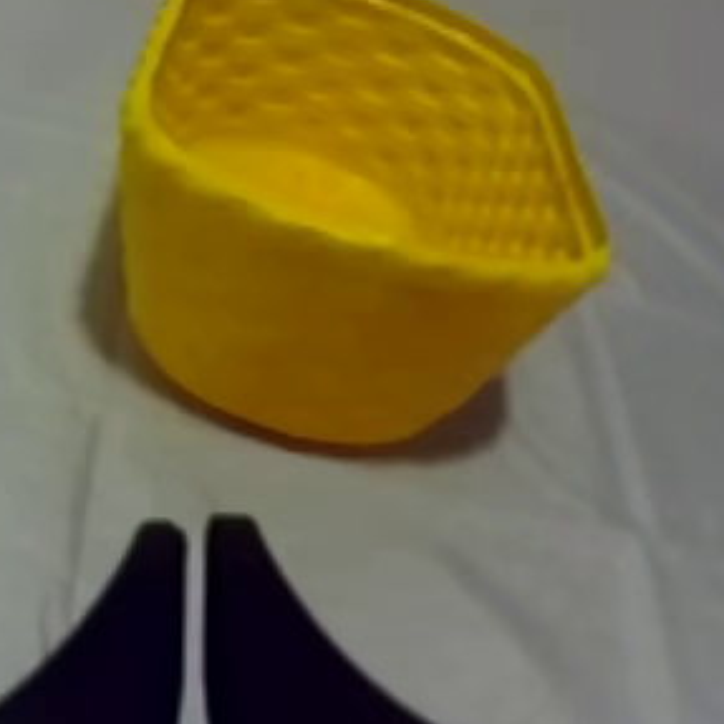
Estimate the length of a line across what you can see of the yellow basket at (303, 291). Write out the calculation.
True span ≈ 15.7 cm
Edge pixels: (125, 130), (574, 298)
Span in the image = √((574 - 125)² + (298 - 130)²) = 479 px
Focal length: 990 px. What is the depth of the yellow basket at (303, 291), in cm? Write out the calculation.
Distance = focal length × true span / span in the image = 990 × 15.7 / 479 = 32.4 cm
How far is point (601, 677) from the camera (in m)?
0.32
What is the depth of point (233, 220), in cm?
29.3
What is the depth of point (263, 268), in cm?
30.2
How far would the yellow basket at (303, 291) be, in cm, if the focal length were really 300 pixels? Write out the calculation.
Distance = focal length × true span / span in the image = 300 × 15.7 / 479 = 9.8 cm
